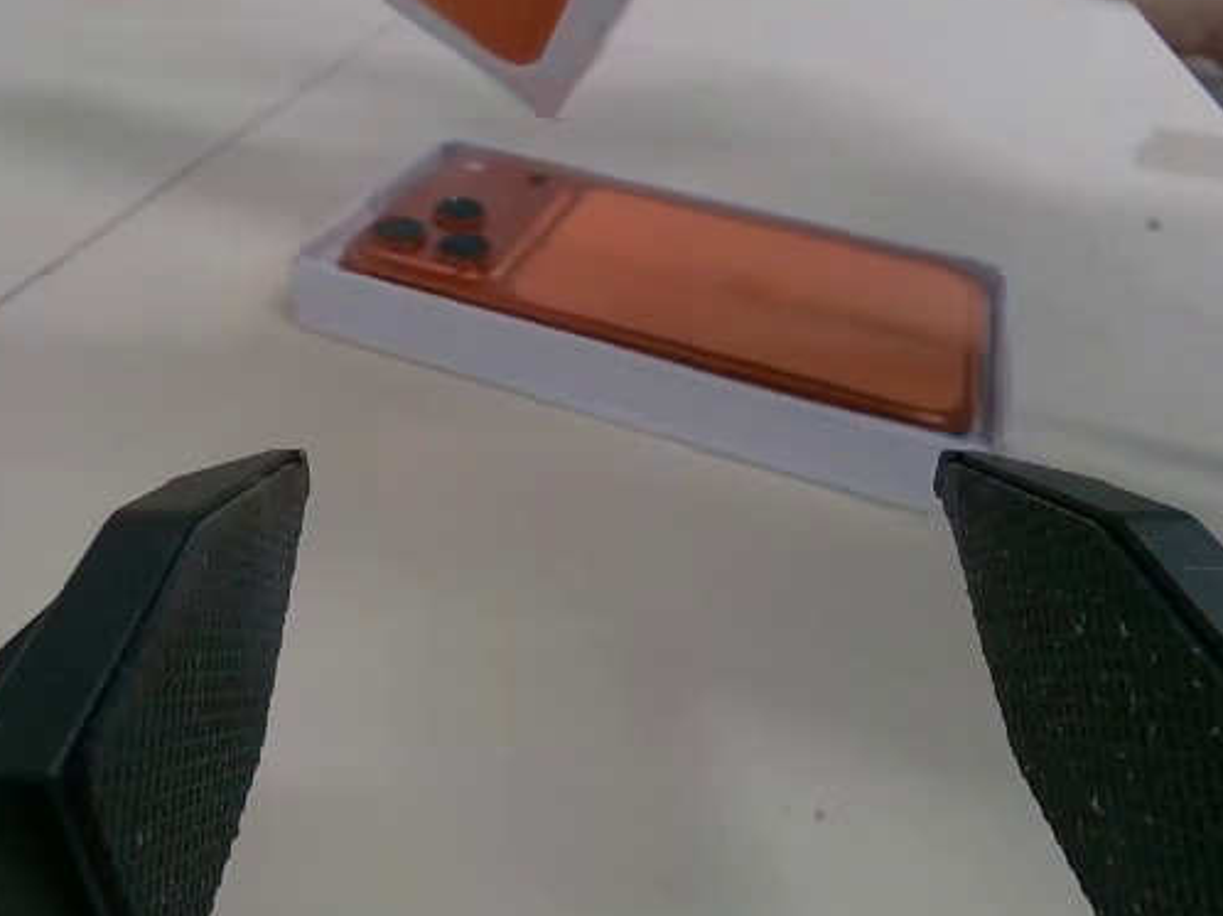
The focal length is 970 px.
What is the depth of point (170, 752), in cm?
6.7
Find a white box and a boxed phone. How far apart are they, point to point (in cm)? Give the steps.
White box: at (882, 460), depth ≈ 21.5 cm
Boxed phone: at (816, 354), depth ≈ 22.6 cm
Gap in the image plane ≈ 2.7 cm
Depth gap = 22.6 − 21.5 = 1.1 cm
Total distance = √(gap in the image plane² + depth gap²) = √(2.7² + 1.1²) = 2.9 cm
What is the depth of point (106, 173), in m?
0.32
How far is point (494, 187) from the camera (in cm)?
28.3
